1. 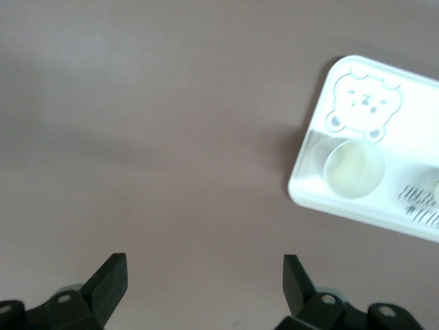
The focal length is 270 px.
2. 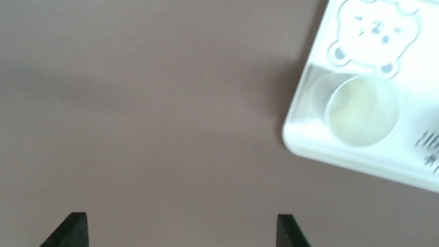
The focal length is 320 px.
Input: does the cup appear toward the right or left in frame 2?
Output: right
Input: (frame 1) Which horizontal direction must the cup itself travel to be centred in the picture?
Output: left
